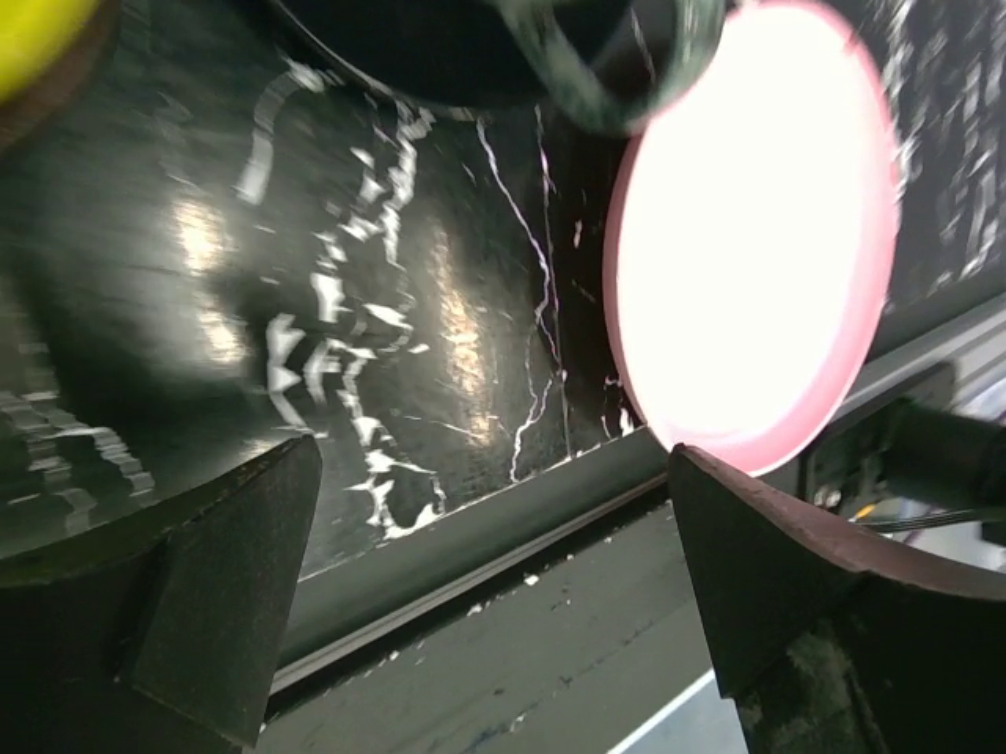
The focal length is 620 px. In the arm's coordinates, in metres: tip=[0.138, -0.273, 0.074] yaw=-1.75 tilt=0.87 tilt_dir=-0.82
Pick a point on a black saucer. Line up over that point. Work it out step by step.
Black saucer: pixel (442, 54)
Going straight down, the gripper lands at: (383, 407)
Offset right in the picture ≈ 0.013 m
Offset up in the picture ≈ 0.106 m
Picture right, in the arm's axes = (cos(yaw), sin(yaw)) = (cos(-1.75), sin(-1.75)) = (-0.178, -0.984)
Picture up, in the arm's axes = (-sin(yaw), cos(yaw)) = (0.984, -0.178)
Move = offset right × picture right + offset up × picture up = 0.013 × (-0.178, -0.984) + 0.106 × (0.984, -0.178) = (0.102, -0.032) m
Goal = tip + move = (0.138, -0.273) + (0.102, -0.032) = (0.240, -0.305) m
Distance to move = √(0.102² + (-0.032)²) = 0.107 m
Lined up before the move (within 0.02 m)? 0.107 ≥ 0.02, so no
